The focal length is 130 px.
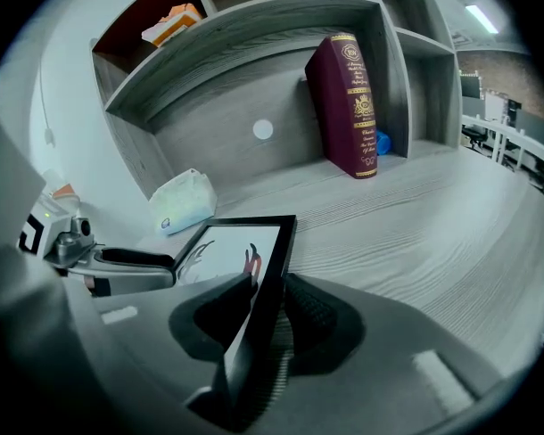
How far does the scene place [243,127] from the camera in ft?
0.957

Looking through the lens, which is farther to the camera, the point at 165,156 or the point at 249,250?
the point at 165,156

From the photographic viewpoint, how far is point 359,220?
0.455 ft

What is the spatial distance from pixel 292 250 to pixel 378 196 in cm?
13.9

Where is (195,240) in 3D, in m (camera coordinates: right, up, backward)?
(-0.113, -0.035, -0.183)

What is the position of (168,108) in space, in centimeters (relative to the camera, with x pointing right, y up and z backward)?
(-27.7, 29.1, -24.0)

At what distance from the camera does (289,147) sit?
321 millimetres

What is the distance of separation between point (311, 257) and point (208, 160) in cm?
36.5

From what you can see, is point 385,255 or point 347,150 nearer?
point 385,255

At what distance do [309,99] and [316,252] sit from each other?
0.339m

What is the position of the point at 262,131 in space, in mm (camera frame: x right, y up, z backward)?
(-23, 215, -298)

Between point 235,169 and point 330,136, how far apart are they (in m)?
0.255

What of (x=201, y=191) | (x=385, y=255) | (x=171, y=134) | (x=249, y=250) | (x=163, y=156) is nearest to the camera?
(x=385, y=255)

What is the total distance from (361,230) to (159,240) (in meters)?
0.362

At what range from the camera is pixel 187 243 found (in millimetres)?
180

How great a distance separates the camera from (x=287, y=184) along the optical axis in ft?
0.861

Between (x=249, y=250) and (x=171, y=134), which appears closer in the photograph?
(x=249, y=250)

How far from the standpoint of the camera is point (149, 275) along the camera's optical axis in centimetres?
9.6

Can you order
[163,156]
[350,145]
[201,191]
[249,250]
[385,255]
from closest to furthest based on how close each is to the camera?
[385,255] < [249,250] < [350,145] < [201,191] < [163,156]

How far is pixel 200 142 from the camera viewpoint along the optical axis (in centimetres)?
30.7

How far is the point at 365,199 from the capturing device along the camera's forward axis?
160 mm

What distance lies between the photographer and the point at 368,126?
145 millimetres

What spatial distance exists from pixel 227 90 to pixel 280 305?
41.2 cm
